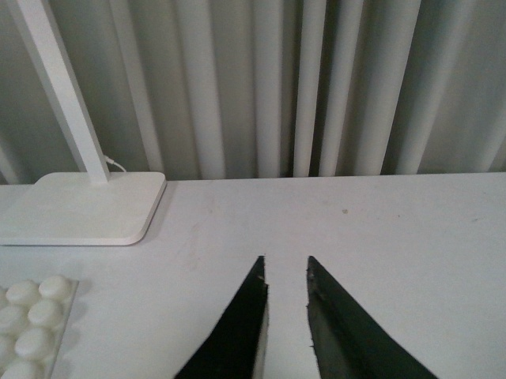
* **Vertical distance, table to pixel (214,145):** 5.3cm
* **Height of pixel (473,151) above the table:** 3.0cm
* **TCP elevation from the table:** 20.2cm
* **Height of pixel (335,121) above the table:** 9.6cm
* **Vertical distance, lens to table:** 27.7cm
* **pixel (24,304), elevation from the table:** 2.2cm
